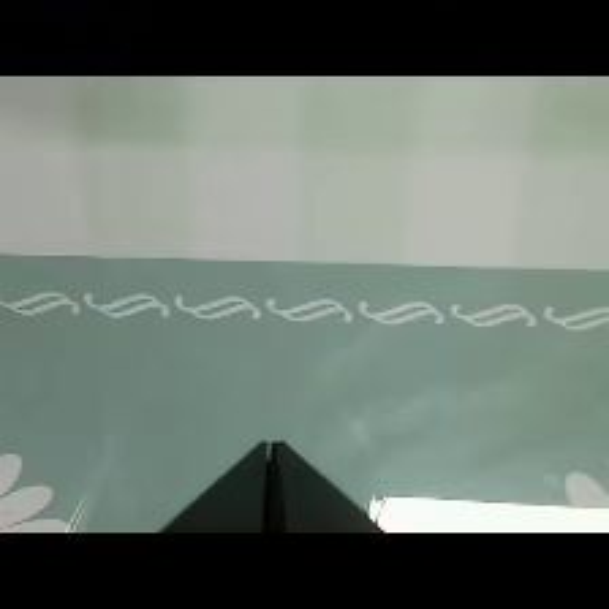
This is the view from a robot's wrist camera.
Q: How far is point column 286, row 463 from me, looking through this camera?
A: 17.5 cm.
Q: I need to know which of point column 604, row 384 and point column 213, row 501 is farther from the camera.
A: Point column 604, row 384 sits farther back.
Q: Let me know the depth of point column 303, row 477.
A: Roughly 16.4 cm from the viewpoint.
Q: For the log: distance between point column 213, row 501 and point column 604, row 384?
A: approx 20.9 cm
